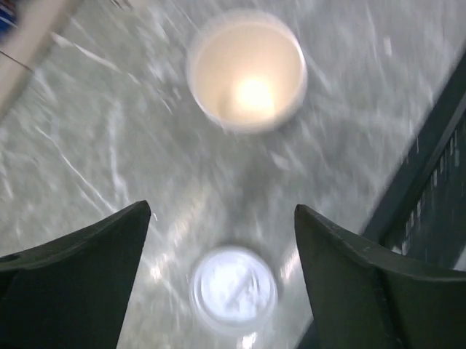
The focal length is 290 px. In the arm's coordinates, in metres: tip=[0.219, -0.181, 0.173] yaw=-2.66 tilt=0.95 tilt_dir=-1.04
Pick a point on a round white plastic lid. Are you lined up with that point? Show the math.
Round white plastic lid: at (234, 286)
Where the gripper would land if it went straight down: (236, 202)
Offset right in the image ≈ -0.002 m
Offset up in the image ≈ -0.093 m
Image right, in the arm's axes = (cos(yaw), sin(yaw)) = (cos(-2.66), sin(-2.66)) = (-0.886, -0.463)
Image up, in the arm's axes = (-sin(yaw), cos(yaw)) = (0.463, -0.886)
Move = offset right * image right + offset up * image up = -0.002 * (-0.886, -0.463) + (-0.093) * (0.463, -0.886) = (-0.041, 0.083) m
New position = tip + move = (0.219, -0.181) + (-0.041, 0.083) = (0.178, -0.098) m
Length of the move = sqrt((-0.041)^2 + 0.083^2) = 0.093 m
Lined up (within 0.02 m)? 0.093 >= 0.02, so no
